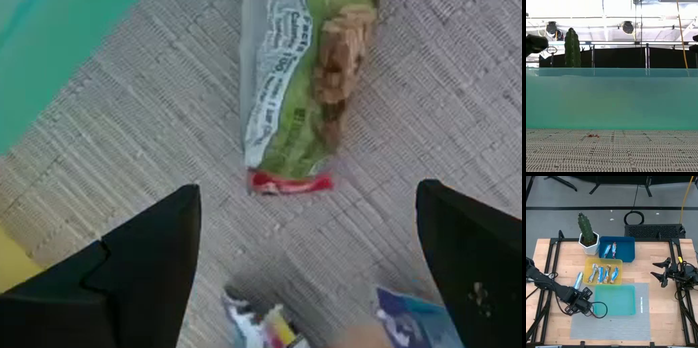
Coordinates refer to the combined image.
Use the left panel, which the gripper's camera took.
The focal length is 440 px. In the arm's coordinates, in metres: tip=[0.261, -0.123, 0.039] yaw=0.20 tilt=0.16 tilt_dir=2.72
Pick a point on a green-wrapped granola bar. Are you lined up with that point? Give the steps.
Green-wrapped granola bar: at (309, 49)
Going straight down, the gripper lands at: (309, 158)
Error right in the image ≈ 0.000 m
Error up in the image ≈ 0.035 m
Image right, in the arm's axes = (cos(yaw), sin(yaw)) = (cos(0.20), sin(0.20)) = (0.980, 0.199)
Image up, in the arm's axes = (-sin(yaw), cos(yaw)) = (-0.199, 0.980)
Move = error right × image right + error up × image up = 0.000 × (0.980, 0.199) + 0.035 × (-0.199, 0.980) = (-0.007, 0.034) m
Target = tip + move = (0.261, -0.123) + (-0.007, 0.034) = (0.254, -0.089) m
Distance to move = √((-0.007)² + 0.034²) = 0.035 m
Lined up (within 0.02 m)? 0.035 ≥ 0.02, so no
